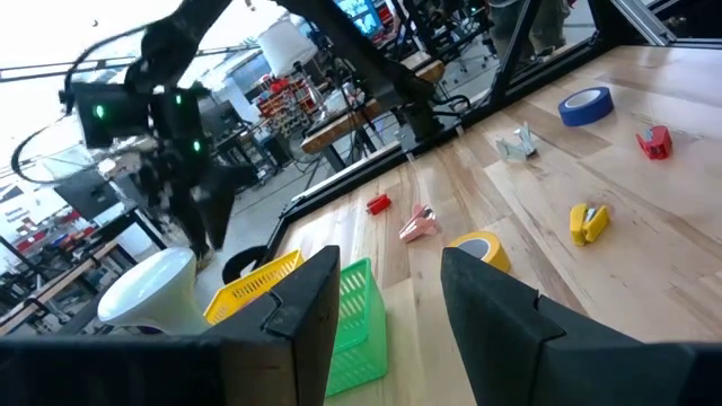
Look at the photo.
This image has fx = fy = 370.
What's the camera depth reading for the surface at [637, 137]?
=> 389 millimetres.
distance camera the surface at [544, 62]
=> 751 millimetres.
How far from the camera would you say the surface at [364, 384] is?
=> 327 millimetres.
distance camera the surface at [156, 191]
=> 426 millimetres.
